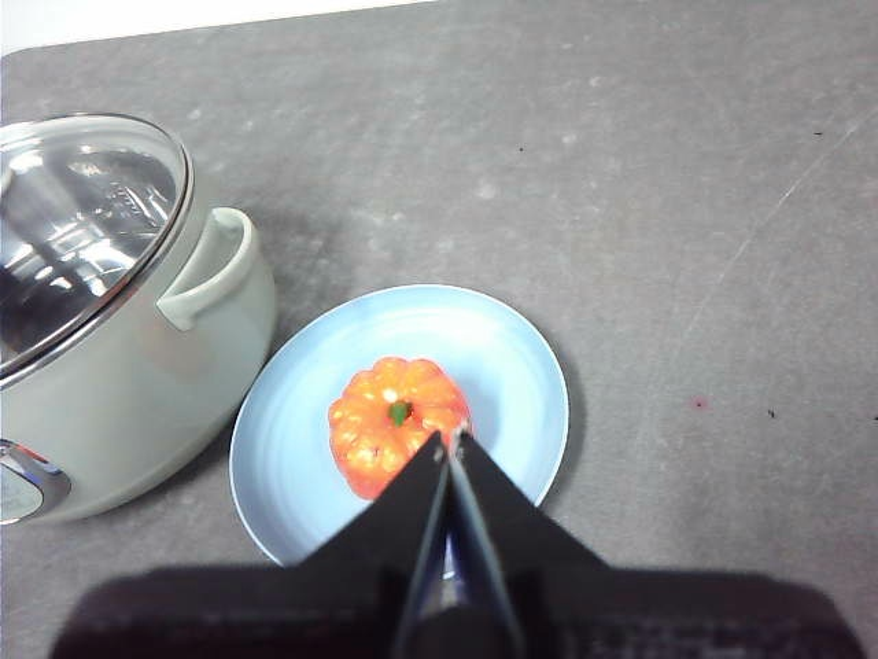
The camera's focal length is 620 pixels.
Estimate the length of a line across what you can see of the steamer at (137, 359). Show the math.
True span ≈ 23.5 cm
Edge pixels: (137, 118), (137, 496)
Apparent span = 496 - 118 = 378 px
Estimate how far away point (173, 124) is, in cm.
66.4
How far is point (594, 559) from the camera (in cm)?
8.1
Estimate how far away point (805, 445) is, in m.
0.327
